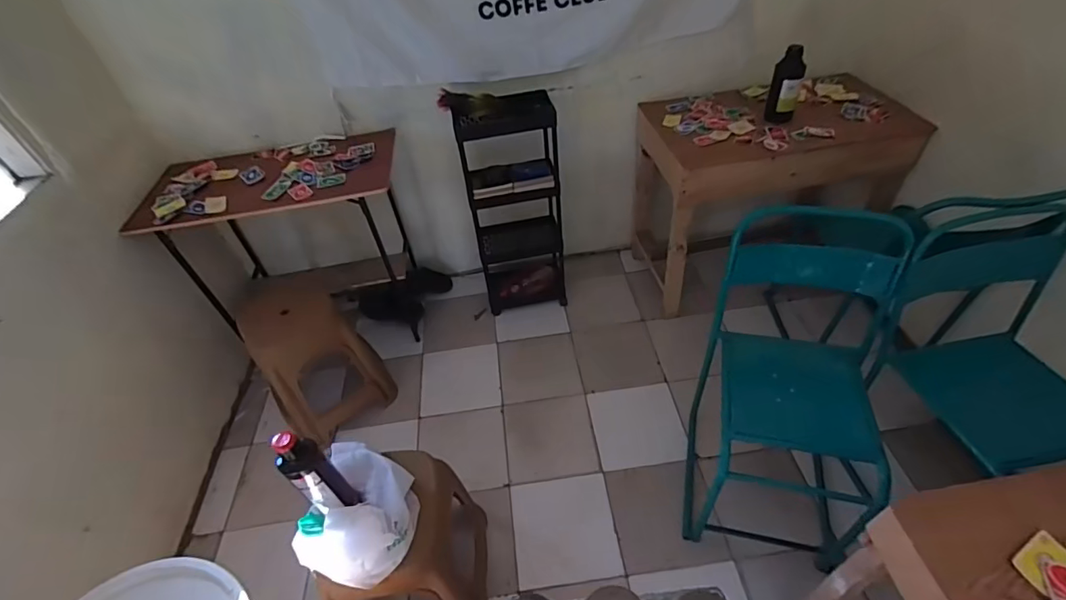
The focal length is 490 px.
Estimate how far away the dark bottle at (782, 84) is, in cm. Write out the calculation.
Endpoints: (797, 43), (775, 124)
Physical size: about 26.0 cm
Size in pixels = sqrt((797 - 775)^2 + (124 - 43)^2) = 84 px
Depth = focal length * physical size / size in pixels = 490 * 26.0 / 84 = 151.7 cm
